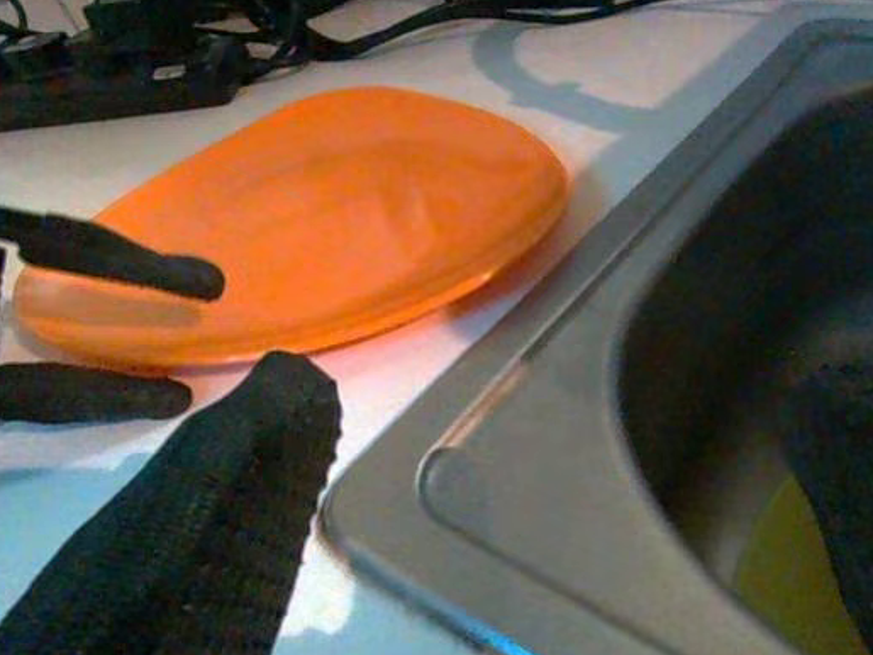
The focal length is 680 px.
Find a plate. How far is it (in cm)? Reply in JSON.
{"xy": [363, 207], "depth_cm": 32.2}
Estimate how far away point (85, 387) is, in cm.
23.3
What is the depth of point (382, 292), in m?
0.266
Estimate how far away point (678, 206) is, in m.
0.291
